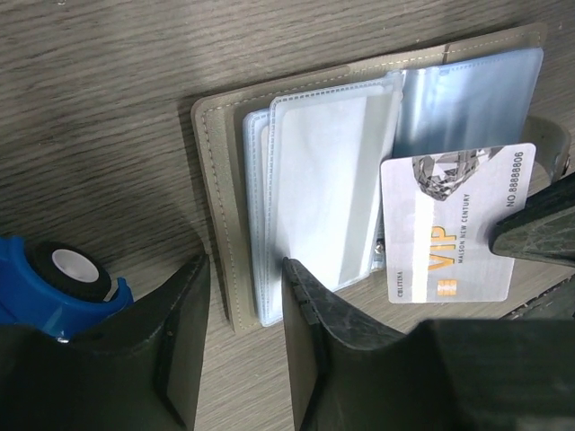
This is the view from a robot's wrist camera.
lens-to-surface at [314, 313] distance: 9cm.
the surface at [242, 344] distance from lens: 18cm.
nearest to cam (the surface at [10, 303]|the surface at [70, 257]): The surface at [10, 303].
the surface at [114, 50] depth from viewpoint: 10cm.
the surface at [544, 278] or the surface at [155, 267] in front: The surface at [155, 267].
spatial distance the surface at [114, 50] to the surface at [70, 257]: 6cm.
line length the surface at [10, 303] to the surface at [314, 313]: 8cm.
